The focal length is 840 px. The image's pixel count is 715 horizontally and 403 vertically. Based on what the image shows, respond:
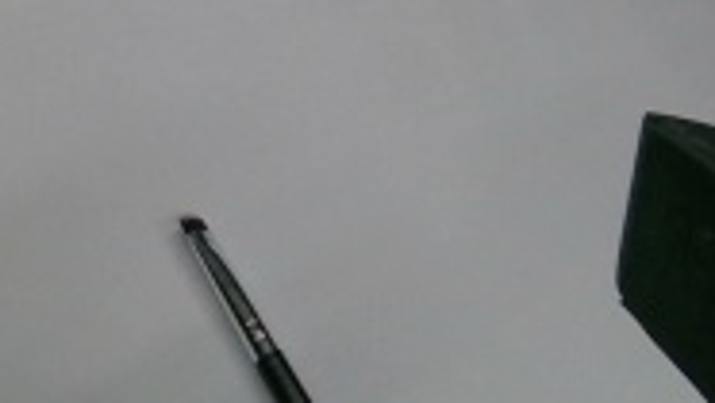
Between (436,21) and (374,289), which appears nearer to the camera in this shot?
(374,289)

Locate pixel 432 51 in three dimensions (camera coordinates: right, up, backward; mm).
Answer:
(25, 52, -297)

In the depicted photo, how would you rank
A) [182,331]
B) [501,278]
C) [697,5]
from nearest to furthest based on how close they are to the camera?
[182,331]
[501,278]
[697,5]

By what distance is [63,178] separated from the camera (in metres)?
0.235

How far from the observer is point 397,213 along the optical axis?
250 millimetres

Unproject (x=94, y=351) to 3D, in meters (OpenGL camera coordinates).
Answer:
(-0.066, -0.038, -0.205)

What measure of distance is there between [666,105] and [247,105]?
13.8cm

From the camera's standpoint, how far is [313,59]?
0.284 m

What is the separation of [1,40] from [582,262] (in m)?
0.196

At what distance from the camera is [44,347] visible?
0.666 feet

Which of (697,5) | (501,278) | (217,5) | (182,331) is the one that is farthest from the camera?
(697,5)

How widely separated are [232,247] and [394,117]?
73 mm

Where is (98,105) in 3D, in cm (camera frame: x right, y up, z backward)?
(-8.2, 3.0, -25.5)

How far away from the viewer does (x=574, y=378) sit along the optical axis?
0.226m

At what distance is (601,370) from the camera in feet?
0.751

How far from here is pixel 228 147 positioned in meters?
0.254

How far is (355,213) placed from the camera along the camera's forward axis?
24.7 centimetres

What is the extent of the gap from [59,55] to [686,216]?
22.3 cm

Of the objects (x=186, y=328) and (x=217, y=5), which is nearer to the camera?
(x=186, y=328)

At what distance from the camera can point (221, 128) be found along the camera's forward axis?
0.258 m

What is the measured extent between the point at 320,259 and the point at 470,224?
0.151 feet

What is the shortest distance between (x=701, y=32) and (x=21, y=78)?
24.2 centimetres

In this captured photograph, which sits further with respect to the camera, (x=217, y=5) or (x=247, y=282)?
(x=217, y=5)
